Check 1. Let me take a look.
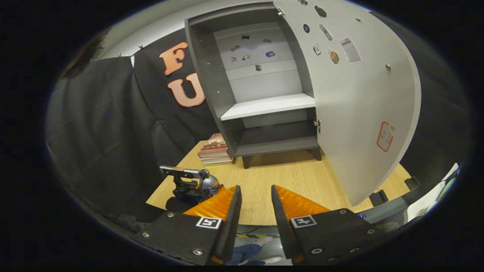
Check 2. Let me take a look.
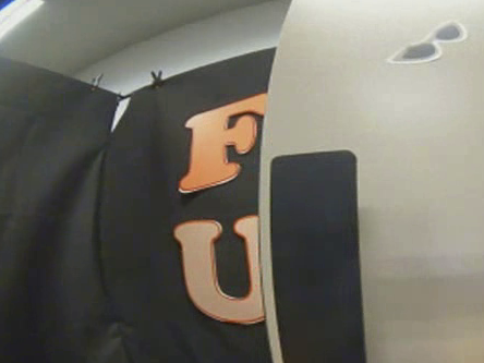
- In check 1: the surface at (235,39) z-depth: 63.8 centimeters.
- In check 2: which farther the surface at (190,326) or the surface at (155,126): The surface at (155,126).
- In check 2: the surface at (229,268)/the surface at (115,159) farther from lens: The surface at (115,159).
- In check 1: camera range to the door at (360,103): 17.8 centimeters.
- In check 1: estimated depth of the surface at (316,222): 6.1 centimeters.
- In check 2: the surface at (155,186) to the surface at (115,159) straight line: 24.5 centimeters.
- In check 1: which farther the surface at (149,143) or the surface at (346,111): The surface at (149,143).
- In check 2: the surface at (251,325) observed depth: 89.1 centimeters.
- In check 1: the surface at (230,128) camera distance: 68.6 centimeters.
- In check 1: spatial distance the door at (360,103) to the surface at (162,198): 94.0 centimeters.
